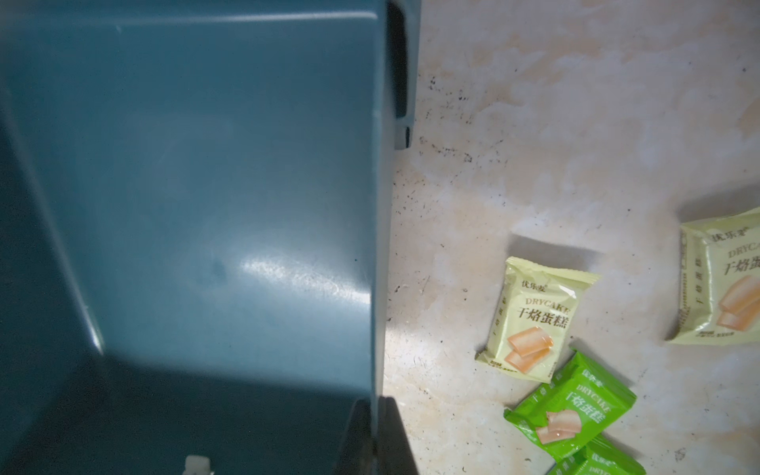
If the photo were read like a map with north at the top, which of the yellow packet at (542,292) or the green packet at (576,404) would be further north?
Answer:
the yellow packet
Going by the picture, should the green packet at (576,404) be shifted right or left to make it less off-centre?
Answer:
left
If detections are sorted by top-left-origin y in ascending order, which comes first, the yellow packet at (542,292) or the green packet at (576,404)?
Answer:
the yellow packet
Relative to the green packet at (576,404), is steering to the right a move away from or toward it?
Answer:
toward
